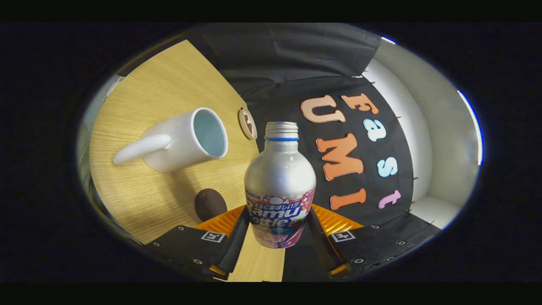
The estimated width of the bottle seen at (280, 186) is 6.2 centimetres.
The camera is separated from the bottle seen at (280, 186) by 10.0 centimetres.
